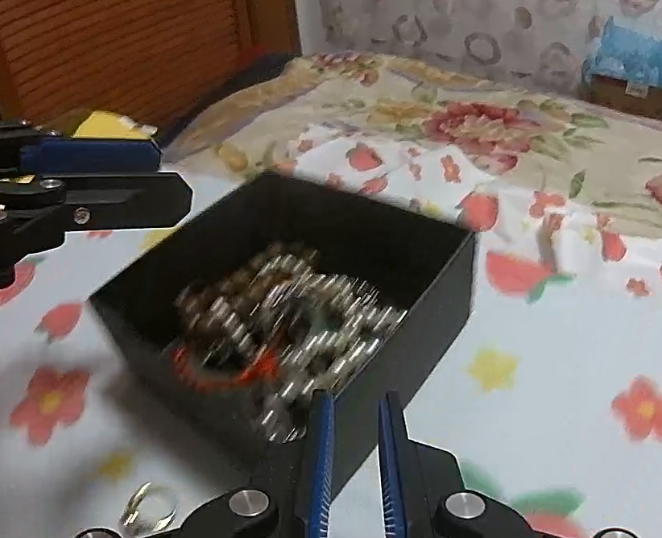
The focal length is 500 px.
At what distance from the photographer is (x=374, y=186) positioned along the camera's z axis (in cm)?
72.1

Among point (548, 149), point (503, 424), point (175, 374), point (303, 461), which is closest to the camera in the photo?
point (303, 461)

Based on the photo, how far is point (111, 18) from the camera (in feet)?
2.942

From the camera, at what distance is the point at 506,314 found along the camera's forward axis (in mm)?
243

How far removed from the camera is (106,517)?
0.181 metres

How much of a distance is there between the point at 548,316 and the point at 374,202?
4.22 inches

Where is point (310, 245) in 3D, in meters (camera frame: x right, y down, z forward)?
(-0.012, -0.013, 0.279)

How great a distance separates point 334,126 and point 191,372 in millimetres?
944

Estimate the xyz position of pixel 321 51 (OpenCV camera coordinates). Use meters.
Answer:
(-0.054, -1.063, 2.271)

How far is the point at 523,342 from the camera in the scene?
0.746ft

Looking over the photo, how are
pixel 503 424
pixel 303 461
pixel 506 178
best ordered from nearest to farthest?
1. pixel 303 461
2. pixel 503 424
3. pixel 506 178

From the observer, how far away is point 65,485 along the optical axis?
19.4 centimetres

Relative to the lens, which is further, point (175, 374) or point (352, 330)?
point (352, 330)

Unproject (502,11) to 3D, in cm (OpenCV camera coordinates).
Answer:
(66.6, -103.2, 170.2)

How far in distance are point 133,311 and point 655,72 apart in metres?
1.864

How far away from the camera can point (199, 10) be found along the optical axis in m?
1.096

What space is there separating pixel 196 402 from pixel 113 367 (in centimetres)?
10.1

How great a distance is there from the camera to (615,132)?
98.1 cm

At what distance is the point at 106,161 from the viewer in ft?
0.613

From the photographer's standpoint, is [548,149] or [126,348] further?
[548,149]

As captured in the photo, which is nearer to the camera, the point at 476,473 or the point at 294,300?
the point at 476,473

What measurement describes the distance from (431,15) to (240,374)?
80.98 inches

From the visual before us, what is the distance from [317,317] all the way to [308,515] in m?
0.154
